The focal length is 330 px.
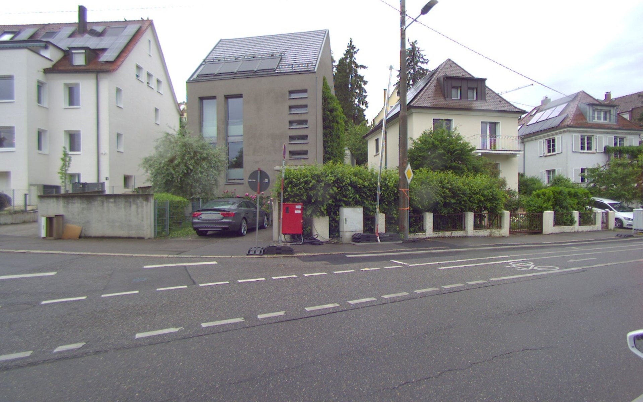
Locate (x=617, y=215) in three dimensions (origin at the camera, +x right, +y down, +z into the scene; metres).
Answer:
(19.44, 0.78, 21.87)

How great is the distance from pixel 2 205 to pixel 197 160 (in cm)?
966

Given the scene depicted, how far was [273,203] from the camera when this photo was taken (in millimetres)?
11250

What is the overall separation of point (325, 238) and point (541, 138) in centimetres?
3229

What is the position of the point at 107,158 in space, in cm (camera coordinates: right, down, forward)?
(-1438, -284, 2192)

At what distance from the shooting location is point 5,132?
24766 mm

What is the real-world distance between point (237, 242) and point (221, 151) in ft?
26.3

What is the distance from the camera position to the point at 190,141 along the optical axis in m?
14.9

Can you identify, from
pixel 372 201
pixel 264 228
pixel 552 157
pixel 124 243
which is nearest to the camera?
pixel 124 243

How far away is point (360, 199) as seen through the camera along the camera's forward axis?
1210cm

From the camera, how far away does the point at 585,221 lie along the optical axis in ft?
63.5

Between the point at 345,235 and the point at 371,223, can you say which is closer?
the point at 345,235

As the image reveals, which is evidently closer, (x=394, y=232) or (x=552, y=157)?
(x=394, y=232)

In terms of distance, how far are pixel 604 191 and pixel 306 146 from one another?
22.8m

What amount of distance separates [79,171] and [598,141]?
4407 centimetres

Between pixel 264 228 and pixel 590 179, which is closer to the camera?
pixel 264 228

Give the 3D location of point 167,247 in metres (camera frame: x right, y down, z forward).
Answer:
(-4.34, 1.16, 9.19)

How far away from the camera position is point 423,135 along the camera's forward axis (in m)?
19.8

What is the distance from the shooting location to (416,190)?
518 inches

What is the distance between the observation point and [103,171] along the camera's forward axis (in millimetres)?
21832

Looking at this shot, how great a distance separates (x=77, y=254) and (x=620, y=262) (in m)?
13.8

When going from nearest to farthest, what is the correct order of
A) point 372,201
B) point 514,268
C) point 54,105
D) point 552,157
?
point 514,268, point 372,201, point 54,105, point 552,157

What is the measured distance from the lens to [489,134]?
23.8 meters
